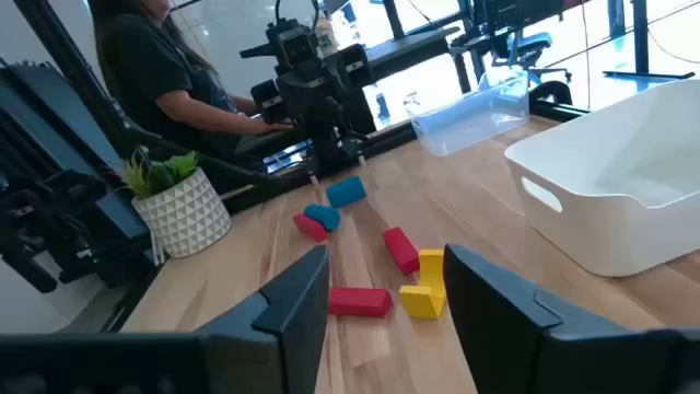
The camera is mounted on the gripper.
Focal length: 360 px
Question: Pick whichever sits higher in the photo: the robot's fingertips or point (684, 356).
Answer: the robot's fingertips

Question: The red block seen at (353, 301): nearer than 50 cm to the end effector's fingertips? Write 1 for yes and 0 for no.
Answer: 1

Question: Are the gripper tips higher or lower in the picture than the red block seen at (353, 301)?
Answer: higher

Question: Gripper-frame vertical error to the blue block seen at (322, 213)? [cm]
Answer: down by 15.1 cm

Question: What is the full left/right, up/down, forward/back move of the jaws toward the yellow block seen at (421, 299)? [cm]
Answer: right by 4.5 cm; down by 13.2 cm; forward by 15.8 cm

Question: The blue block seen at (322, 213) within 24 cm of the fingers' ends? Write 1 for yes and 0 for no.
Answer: 0

